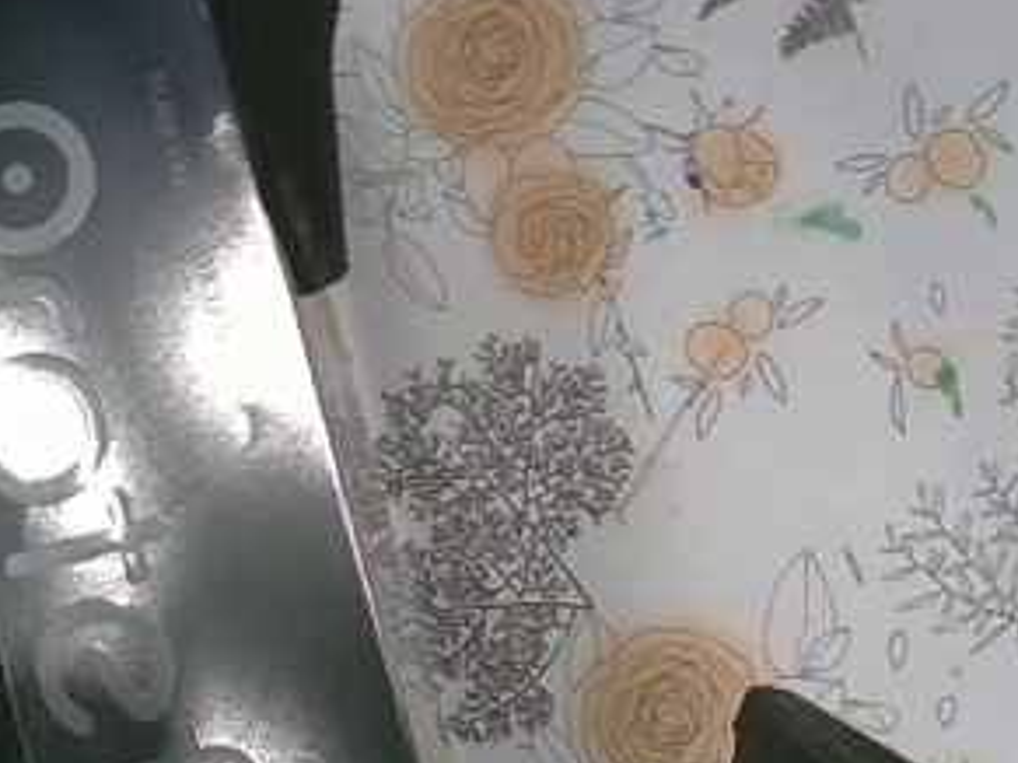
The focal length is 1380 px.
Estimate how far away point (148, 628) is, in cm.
15.2
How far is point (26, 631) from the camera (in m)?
0.15
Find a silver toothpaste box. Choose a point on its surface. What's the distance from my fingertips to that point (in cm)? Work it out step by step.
Where the fingertips would meet: pixel (369, 717), depth ≈ 14.9 cm
Silver toothpaste box: pixel (127, 400), depth ≈ 15.0 cm
Forward = object depth - fingertip depth = 15.0 - 14.9 = 0.1 cm
Right of the fingertips ≈ -2.6 cm
Down from the fingertips ≈ -3.4 cm
Distance = √(forward² + right² + down²) = √(0.1² + (-2.6)² + (-3.4)²) = 4.3 cm
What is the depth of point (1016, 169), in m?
0.28
